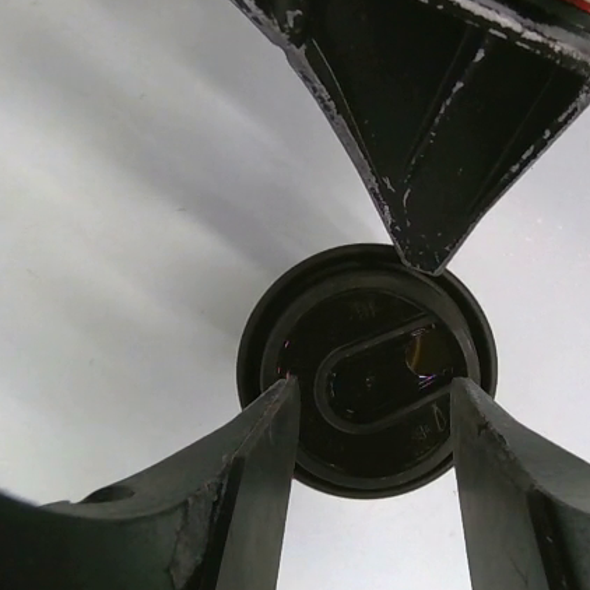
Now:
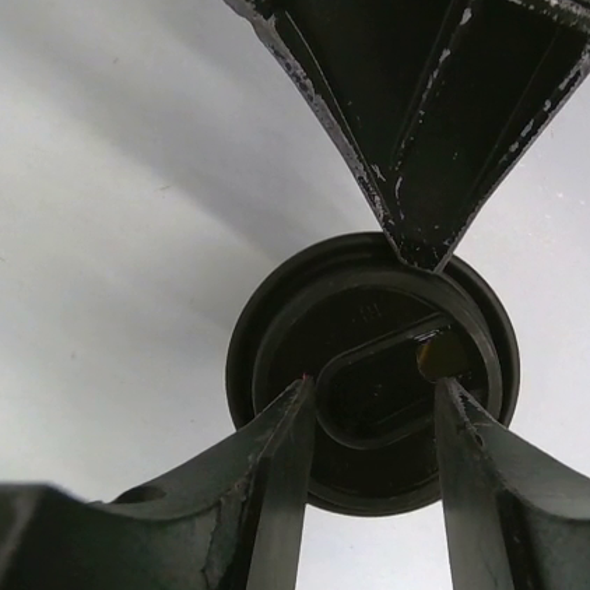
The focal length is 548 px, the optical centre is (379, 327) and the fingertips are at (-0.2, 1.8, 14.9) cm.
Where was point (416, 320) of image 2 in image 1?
[405, 319]
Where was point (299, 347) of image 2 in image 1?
[302, 341]
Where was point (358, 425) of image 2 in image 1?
[352, 412]
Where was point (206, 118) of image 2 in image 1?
[219, 148]
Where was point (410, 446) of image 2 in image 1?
[399, 432]
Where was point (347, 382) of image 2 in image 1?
[343, 373]
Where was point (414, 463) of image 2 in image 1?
[403, 447]
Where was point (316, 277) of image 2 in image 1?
[318, 280]
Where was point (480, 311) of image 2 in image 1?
[461, 312]
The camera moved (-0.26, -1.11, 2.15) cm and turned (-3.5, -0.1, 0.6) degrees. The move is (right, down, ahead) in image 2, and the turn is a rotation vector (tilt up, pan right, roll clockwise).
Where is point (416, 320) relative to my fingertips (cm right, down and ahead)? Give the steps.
Same point in image 1: (405, 319)
Lens distortion: small
Without the rotation = (405, 319) rotated by (3.5, 0.1, -0.6) degrees = (406, 285)
Parallax in y = 285 - 320 = -35 px
Pixels from centre = 285 - 327 = -42 px
Depth = (focal length × move down - pixels from centre × move ahead) / parallax = (548 × (-1.11) - (-42) × 2.15) / (-35) = (-608.28 - (-90.3)) / (-35) = -517.98 / (-35) = 14.8 cm
Right of the camera = (x - centre x) × depth / focal length = (416 - 379) × 14.8 / 548 = 1.0 cm
Down from the camera = (y - centre y) × depth / focal length = (320 - 327) × 14.8 / 548 = -0.2 cm
Offset = (right, down, depth) - fingertips = (1.0, -0.2, 14.8) - (-0.2, 1.8, 14.9) = (1.2, -2.0, -0.1) cm
Between the fingers? maybe
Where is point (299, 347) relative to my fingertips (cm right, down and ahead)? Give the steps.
Same point in image 1: (302, 341)
Lens distortion: small
Without the rotation = (302, 341) rotated by (3.5, 0.1, -0.6) degrees = (303, 308)
Parallax in y = 308 - 347 = -39 px
Pixels from centre = 308 - 327 = -19 px
Depth = (focal length × move down - pixels from centre × move ahead) / parallax = (548 × (-1.11) - (-19) × 2.15) / (-39) = (-608.28 - (-40.85)) / (-39) = -567.43 / (-39) = 14.5 cm
Right of the camera = (x - centre x) × depth / focal length = (299 - 379) × 14.5 / 548 = -2.1 cm
Down from the camera = (y - centre y) × depth / focal length = (347 - 327) × 14.5 / 548 = 0.5 cm
Offset = (right, down, depth) - fingertips = (-2.1, 0.5, 14.5) - (-0.2, 1.8, 14.9) = (-1.9, -1.3, -0.4) cm
Between the fingers? maybe
